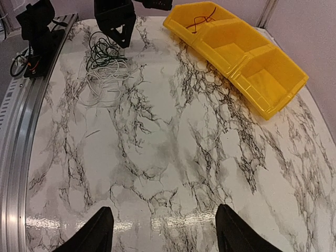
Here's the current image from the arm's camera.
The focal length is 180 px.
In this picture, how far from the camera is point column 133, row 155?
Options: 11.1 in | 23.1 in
11.1 in
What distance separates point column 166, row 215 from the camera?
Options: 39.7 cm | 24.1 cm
24.1 cm
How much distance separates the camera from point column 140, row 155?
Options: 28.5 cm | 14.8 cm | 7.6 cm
28.5 cm
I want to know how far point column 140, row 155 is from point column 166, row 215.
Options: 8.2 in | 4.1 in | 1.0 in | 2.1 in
4.1 in
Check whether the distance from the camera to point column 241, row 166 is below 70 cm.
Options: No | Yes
Yes
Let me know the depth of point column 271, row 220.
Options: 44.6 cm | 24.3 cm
24.3 cm
